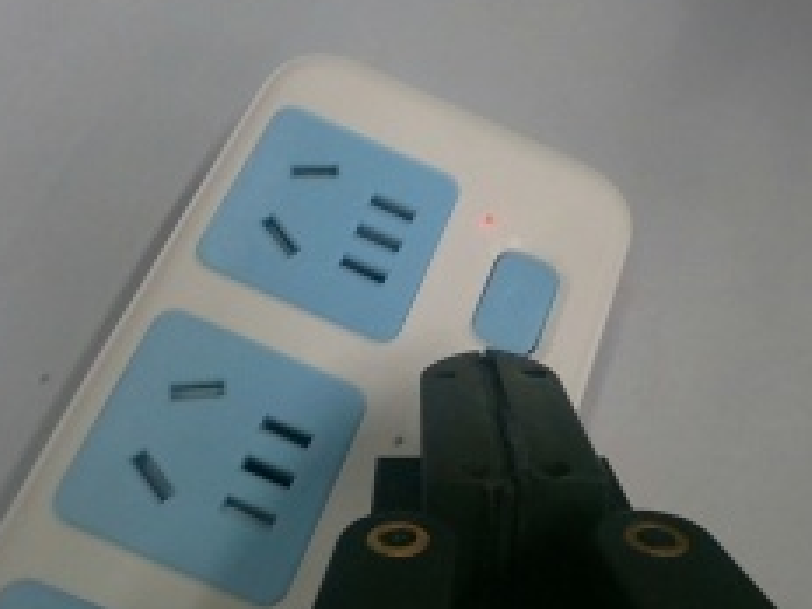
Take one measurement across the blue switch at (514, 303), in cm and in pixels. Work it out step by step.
Real size ≈ 1.2 cm
Edges: (483, 291), (548, 316)
Size in the image = √((548 − 483)² + (316 − 291)²) = 70 px
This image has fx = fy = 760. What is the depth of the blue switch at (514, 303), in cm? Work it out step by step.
Distance from the camera = focal length × real size ÷ size in the image = 760 × 1.2 ÷ 70 = 13.0 cm
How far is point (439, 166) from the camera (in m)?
0.133
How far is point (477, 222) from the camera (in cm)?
13.0
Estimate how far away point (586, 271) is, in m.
0.131
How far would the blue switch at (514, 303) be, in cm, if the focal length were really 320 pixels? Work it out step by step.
Distance from the camera = focal length × real size ÷ size in the image = 320 × 1.2 ÷ 70 = 5.5 cm
